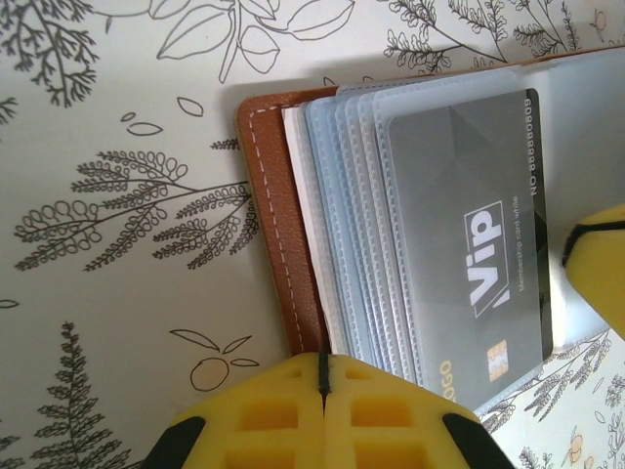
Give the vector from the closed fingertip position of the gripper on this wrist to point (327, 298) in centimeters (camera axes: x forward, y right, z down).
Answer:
(-0.6, 0.1, -2.0)

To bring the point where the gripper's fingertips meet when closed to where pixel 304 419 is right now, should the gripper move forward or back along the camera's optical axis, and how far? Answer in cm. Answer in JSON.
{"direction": "back", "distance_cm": 3.0}

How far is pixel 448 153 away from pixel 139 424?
92 millimetres

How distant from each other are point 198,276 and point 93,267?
0.066ft

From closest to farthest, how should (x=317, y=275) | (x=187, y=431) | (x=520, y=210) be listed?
1. (x=187, y=431)
2. (x=317, y=275)
3. (x=520, y=210)

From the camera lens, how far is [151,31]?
73 mm

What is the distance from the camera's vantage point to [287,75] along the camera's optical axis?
0.087m

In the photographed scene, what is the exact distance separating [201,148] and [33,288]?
0.040 m

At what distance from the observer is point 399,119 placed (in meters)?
0.083

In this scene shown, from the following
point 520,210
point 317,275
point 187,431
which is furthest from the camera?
point 520,210

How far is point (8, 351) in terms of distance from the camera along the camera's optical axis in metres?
0.067

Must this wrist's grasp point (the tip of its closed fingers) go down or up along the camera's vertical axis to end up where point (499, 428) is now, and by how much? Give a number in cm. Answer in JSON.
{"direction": "down", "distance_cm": 4.0}

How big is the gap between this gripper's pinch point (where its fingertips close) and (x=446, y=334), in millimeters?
34

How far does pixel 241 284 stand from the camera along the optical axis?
8.7 cm

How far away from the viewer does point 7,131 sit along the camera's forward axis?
0.064m

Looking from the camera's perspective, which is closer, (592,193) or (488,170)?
(488,170)

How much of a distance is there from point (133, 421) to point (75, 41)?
7.4 centimetres

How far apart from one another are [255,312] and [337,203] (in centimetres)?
3.2

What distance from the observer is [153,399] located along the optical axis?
80mm

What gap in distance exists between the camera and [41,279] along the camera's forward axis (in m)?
0.068

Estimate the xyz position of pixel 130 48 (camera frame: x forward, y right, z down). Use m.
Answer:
(0.071, -0.035, -0.035)

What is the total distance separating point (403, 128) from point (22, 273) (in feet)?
0.260

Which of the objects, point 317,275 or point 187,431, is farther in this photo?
point 317,275

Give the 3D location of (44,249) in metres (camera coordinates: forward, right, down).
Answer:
(0.068, -0.049, 0.003)

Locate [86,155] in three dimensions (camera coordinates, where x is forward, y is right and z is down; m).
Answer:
(0.069, -0.042, -0.015)

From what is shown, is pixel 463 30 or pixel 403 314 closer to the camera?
pixel 403 314

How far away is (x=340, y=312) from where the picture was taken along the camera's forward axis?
9.0 cm
